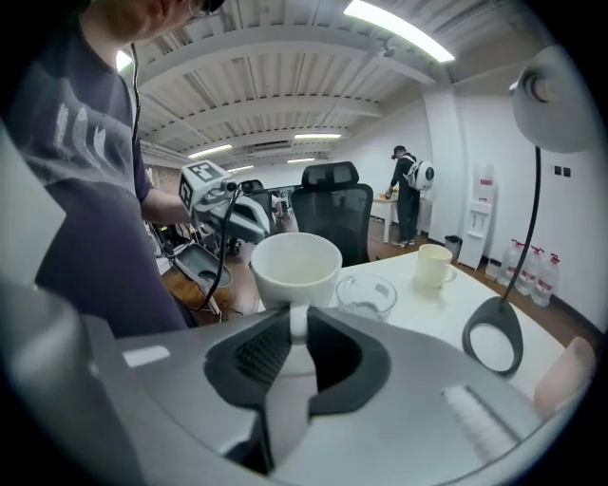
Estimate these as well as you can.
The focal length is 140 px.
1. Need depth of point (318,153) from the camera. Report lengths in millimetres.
4660 millimetres
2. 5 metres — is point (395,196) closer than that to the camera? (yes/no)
yes
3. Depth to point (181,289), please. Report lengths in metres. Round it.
1.60 metres
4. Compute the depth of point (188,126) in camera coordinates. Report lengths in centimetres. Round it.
201 centimetres
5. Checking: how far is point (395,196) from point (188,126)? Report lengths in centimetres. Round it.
445 centimetres
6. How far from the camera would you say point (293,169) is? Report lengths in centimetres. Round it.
471 centimetres
